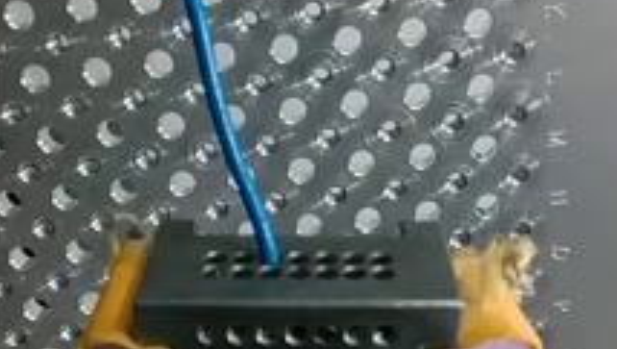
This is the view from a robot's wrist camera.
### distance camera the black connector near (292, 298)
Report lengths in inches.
~4.5 inches

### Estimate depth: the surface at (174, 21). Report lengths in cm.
~27.0 centimeters

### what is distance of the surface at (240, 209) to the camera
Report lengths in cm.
~28.9 centimeters

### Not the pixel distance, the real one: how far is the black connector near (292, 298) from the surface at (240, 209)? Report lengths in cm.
~17.6 centimeters

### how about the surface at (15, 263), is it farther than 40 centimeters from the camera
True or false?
false

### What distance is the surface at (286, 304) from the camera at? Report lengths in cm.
~11.3 centimeters

